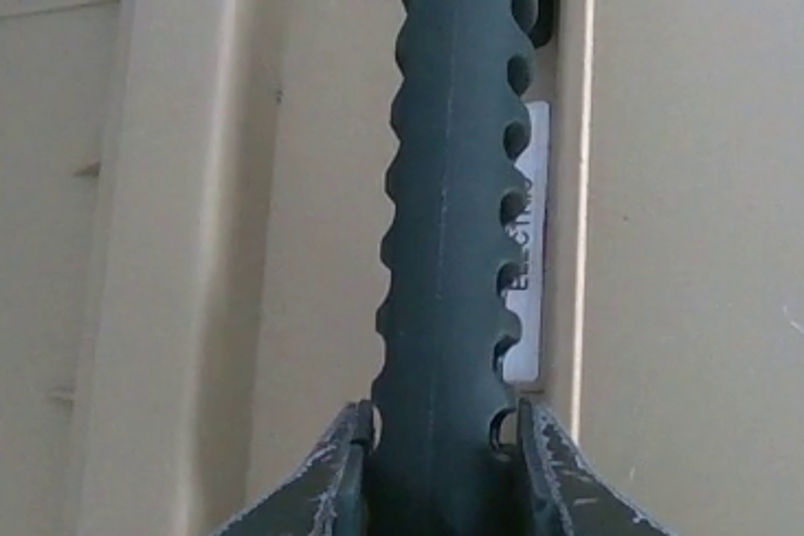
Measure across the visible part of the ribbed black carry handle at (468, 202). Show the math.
Physical size ≈ 1.9 cm
Opposite edges: (391, 198), (523, 206)
Size in the image = √((523 − 391)² + (206 − 198)²) = 132 px
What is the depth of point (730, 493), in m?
0.137
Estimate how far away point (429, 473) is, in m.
0.112
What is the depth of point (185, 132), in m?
0.197
